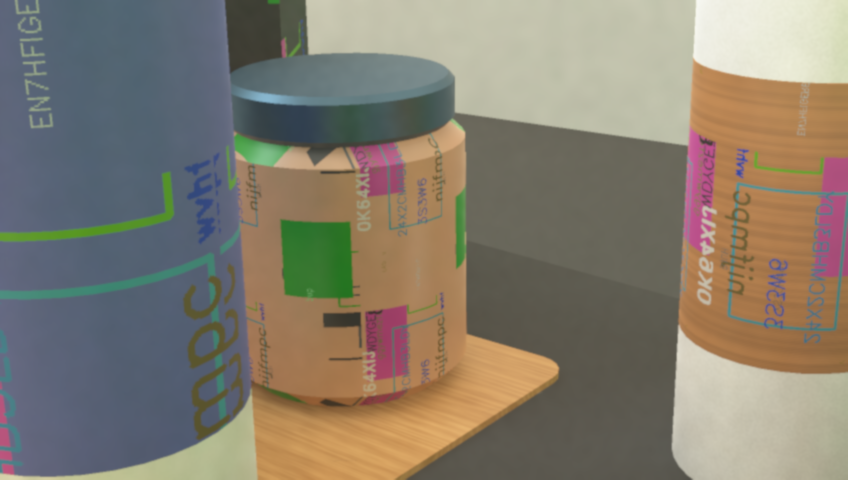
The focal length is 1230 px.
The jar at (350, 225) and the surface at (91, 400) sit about 0.115 metres from each other.
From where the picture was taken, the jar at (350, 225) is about 0.358 metres away.
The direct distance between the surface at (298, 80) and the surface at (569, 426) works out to 0.133 metres.
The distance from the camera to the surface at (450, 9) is 3.686 metres.
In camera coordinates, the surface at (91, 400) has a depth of 0.262 metres.
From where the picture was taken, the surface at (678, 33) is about 3.290 metres away.
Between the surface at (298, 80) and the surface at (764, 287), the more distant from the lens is the surface at (298, 80).
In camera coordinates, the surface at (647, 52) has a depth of 3.357 metres.
